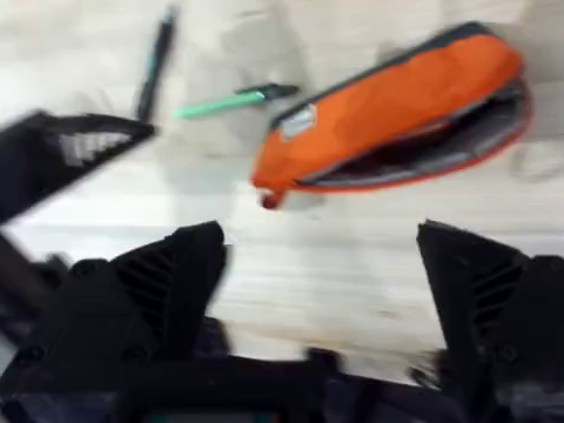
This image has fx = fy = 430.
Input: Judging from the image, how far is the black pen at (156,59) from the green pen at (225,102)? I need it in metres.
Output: 0.086
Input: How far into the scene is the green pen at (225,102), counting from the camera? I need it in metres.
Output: 0.432
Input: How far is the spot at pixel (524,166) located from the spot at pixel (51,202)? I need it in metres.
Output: 0.621
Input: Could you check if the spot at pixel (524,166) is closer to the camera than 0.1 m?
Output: no
